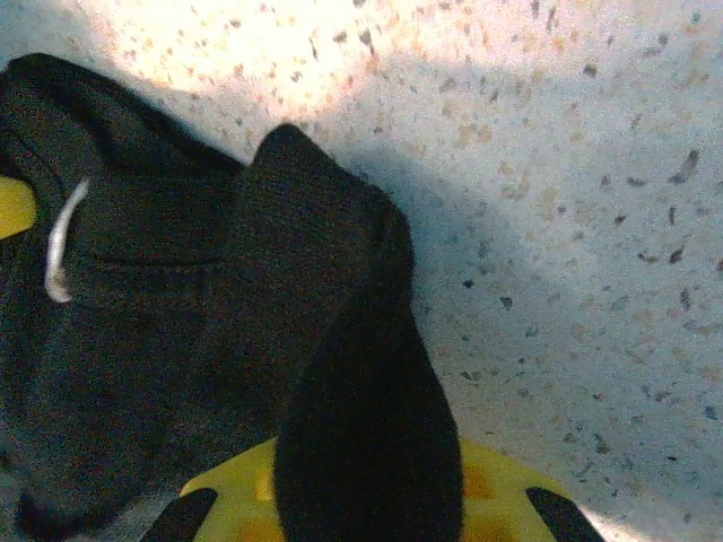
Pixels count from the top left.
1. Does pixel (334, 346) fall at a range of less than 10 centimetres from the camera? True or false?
true
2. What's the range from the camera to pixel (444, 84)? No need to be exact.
9 centimetres
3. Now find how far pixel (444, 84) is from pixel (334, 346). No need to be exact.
6 centimetres
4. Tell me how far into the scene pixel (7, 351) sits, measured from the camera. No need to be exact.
17 centimetres
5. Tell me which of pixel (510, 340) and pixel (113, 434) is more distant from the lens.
pixel (113, 434)
